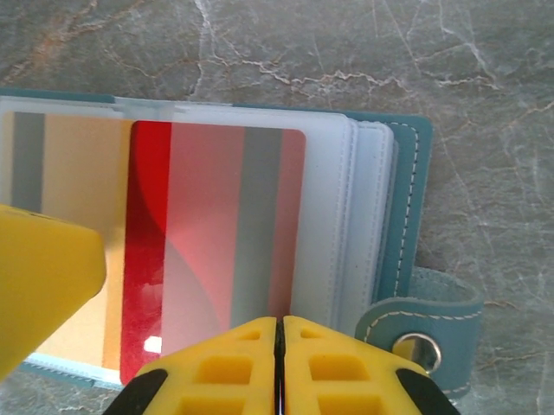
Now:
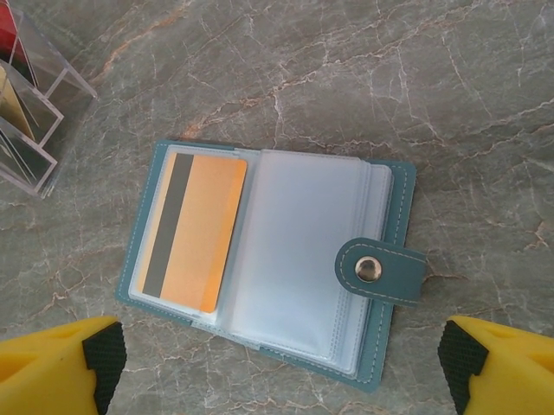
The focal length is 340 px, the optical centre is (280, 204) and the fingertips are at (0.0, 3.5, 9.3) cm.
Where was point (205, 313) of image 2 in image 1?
[110, 370]
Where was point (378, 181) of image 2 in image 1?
[372, 153]
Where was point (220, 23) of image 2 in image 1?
out of view
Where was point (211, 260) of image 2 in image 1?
[107, 291]
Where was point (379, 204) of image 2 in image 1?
[376, 195]
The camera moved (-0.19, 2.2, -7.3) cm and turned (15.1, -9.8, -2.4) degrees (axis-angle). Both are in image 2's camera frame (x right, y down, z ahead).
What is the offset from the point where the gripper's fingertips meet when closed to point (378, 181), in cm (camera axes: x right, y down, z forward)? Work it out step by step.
Match in image 1: (372, 153)
Lens distortion: small
Without the rotation = (372, 153) rotated by (-15.1, 9.8, 2.4) degrees = (438, 248)
Shift in y = 248 − 181 = 67 px
Pixels from centre = 248 − 204 = 44 px
Depth = (focal length × move down − pixels from centre × move ahead) ÷ shift = (340 × 2.2 − 44 × (-7.3)) ÷ 67 = (748 − (-321.2)) ÷ 67 = 1069.2 ÷ 67 = 16.0 cm
Right of the camera = (x − centre x) × depth ÷ focal length = (378 − 280) × 16.0 ÷ 340 = 4.6 cm
Down from the camera = (y − centre y) × depth ÷ focal length = (181 − 204) × 16.0 ÷ 340 = -1.1 cm
From the fingertips = (right, down, depth) − fingertips = (4.6, -1.1, 16.0) − (0.0, 3.5, 9.3) = (4.6, -4.6, 6.7) cm
Would the fingertips close on that exact spot? no
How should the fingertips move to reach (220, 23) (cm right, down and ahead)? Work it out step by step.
Match in image 1: out of view, so can't triangulate
Depth by eye ≈ 22.9 cm
Right of the camera = (x − centre x) × depth ÷ focal length = (220 − 280) × 22.9 ÷ 340 = -4.0 cm
Down from the camera = (y − centre y) × depth ÷ focal length = (23 − 204) × 22.9 ÷ 340 = -12.2 cm
From the fingertips = (right, down, depth) − fingertips = (-4.0, -12.2, 22.9) − (0.0, 3.5, 9.3) = (-4.0, -15.7, 13.6) cm
Would the fingertips close on that exact spot? no
